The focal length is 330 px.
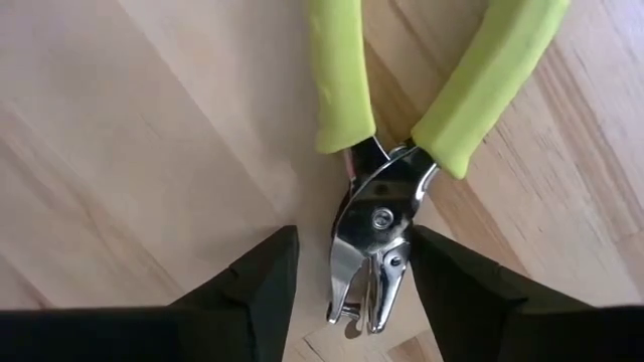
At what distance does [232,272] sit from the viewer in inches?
2.85

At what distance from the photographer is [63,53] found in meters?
0.085

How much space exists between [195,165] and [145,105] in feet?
0.068

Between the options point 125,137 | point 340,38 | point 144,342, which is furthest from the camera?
point 125,137

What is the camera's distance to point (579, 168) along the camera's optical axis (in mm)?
92

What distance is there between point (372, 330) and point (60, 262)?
100 mm

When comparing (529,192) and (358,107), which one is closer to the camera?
(358,107)

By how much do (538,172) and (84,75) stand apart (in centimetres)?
12.8

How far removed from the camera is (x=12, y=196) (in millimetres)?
97

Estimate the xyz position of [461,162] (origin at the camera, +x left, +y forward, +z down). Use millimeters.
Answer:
(-31, 77, -5)

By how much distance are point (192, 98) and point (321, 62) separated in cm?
3.9

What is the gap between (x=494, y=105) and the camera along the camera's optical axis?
7.3 cm

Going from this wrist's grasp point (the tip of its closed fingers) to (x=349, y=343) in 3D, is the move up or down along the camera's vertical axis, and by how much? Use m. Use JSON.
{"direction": "down", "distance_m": 0.035}

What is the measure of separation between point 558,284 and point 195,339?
110mm

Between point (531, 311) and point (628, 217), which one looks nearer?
point (531, 311)

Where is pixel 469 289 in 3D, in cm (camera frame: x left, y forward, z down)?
(-3.0, 7.1, 2.3)

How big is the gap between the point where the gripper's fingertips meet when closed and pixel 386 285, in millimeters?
21

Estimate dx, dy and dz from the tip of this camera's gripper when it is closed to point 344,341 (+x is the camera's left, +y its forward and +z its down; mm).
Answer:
(5, 1, 35)

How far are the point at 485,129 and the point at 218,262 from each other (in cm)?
8.4

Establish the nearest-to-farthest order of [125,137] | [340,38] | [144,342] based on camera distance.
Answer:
1. [144,342]
2. [340,38]
3. [125,137]

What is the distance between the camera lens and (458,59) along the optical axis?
85mm

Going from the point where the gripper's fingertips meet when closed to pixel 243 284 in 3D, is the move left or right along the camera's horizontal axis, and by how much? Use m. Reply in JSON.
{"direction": "left", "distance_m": 0.028}

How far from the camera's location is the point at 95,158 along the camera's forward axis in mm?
93

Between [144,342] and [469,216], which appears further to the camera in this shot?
[469,216]

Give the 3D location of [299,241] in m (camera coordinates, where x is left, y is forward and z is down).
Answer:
(0.009, 0.100, 0.018)

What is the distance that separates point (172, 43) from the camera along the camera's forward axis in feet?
0.276

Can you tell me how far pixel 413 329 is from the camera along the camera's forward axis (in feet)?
0.355
